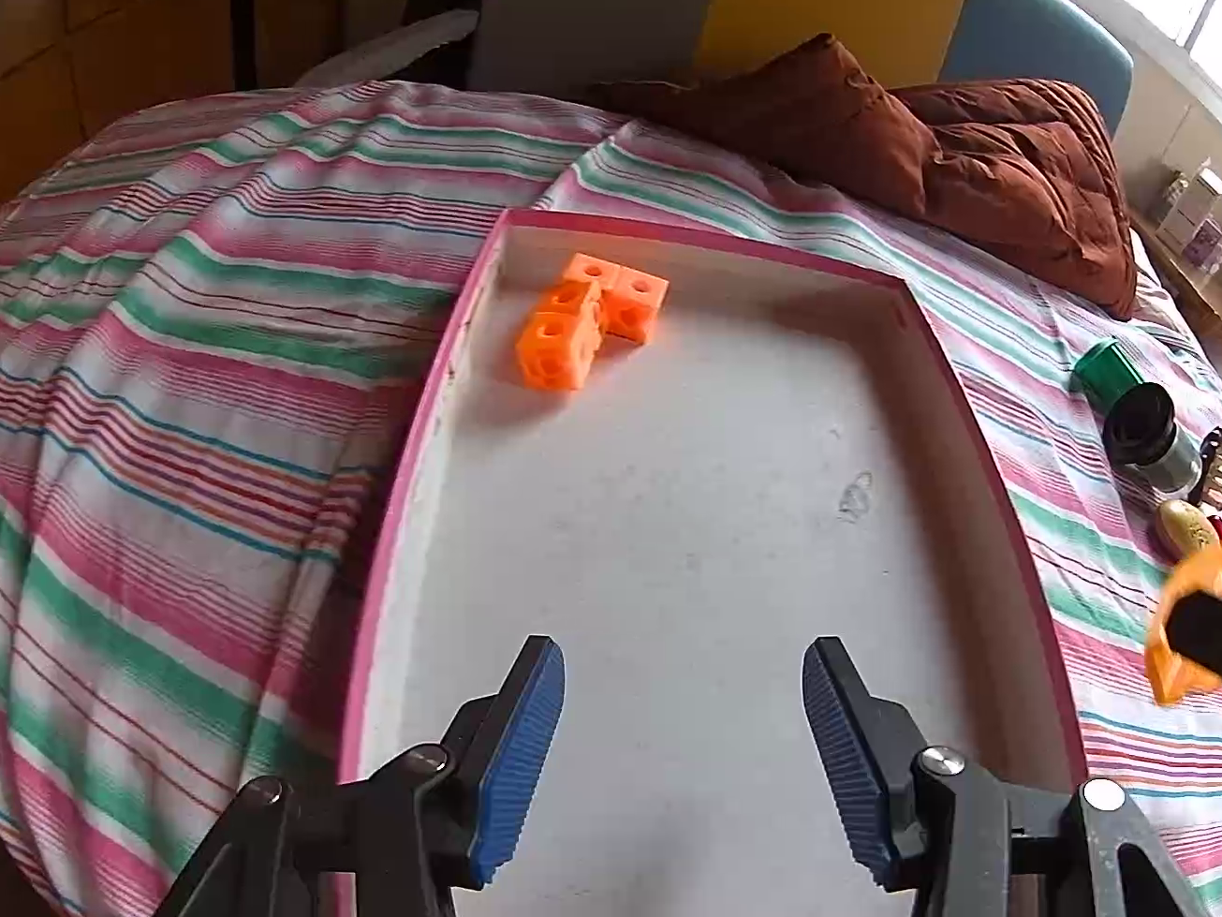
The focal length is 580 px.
Width-wise, the orange studded block seen at (635, 298) comes in at 0.022 metres.
From the viewpoint of this photo, the brown quilt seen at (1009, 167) is 0.375 metres away.
